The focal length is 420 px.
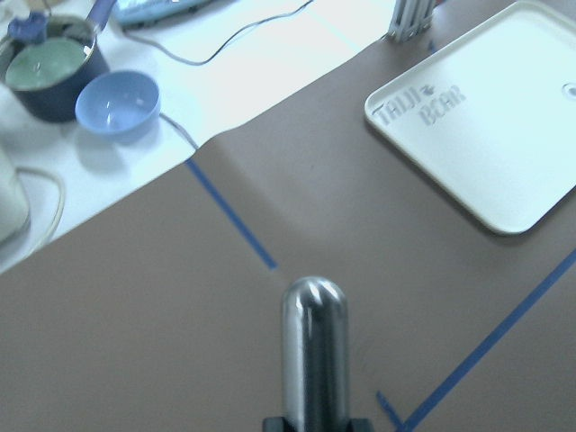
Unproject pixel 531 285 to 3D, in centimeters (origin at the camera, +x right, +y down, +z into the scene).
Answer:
(26.6, 7.4, 45.7)

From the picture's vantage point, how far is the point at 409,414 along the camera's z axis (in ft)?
1.298

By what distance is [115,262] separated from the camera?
18.80 inches

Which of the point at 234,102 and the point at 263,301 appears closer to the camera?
the point at 263,301

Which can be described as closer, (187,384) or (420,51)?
(187,384)

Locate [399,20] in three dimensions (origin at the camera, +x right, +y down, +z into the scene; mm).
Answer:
(163, -292, 615)

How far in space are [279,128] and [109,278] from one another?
0.286 metres

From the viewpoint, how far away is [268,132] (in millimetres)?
566

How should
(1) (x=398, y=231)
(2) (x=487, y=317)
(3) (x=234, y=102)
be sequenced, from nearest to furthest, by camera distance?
(2) (x=487, y=317), (1) (x=398, y=231), (3) (x=234, y=102)

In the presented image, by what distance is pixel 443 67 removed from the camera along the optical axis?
2.005ft

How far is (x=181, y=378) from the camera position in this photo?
41.6 centimetres

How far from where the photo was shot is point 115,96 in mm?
734

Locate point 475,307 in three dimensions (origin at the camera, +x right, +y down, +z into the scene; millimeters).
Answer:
(199, 95, 446)

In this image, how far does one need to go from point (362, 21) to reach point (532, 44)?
32.8 cm

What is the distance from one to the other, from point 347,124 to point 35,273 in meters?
0.424

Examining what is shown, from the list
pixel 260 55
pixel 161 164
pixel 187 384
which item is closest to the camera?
pixel 187 384

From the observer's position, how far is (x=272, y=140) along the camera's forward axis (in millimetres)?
559

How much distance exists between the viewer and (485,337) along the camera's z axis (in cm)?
43.1

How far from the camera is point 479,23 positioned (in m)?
0.655

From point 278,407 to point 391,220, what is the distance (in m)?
0.242

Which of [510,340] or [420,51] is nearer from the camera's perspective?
[510,340]

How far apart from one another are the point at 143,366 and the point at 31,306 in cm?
14.7

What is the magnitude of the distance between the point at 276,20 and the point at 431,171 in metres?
0.505
